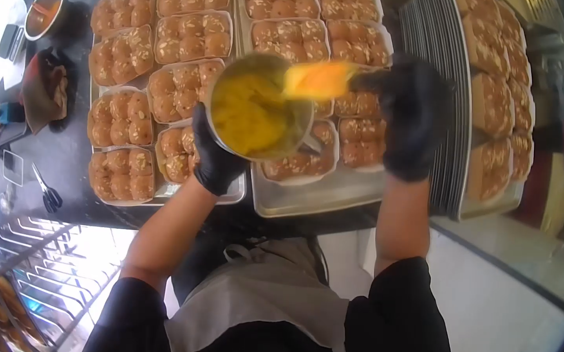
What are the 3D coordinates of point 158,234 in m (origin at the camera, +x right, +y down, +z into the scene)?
(-0.179, 0.091, 0.316)

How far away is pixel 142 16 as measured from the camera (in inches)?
15.61

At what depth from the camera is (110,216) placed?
52.9 centimetres

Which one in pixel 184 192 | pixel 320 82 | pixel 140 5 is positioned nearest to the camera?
pixel 320 82

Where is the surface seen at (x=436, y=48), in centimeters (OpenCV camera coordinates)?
(38.8, -28.8, 42.9)

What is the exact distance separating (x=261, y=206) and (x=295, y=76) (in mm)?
424

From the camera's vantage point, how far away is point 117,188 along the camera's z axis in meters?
0.473

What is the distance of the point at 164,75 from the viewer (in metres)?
0.448

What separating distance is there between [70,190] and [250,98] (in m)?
0.610

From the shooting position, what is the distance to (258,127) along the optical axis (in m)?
0.324

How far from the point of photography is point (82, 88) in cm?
45.9

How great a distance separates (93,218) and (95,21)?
55.5 cm

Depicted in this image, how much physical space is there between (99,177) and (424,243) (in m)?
0.687

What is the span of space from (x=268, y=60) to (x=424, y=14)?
1.687 feet

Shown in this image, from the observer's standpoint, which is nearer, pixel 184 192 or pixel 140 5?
pixel 184 192

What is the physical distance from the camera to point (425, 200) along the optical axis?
0.917 ft

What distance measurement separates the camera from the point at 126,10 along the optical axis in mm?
391

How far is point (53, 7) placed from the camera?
1.125 feet

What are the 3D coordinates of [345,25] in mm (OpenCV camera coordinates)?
(168, -355, 484)

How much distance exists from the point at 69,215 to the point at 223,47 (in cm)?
66.4

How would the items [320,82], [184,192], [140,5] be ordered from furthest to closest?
[140,5], [184,192], [320,82]
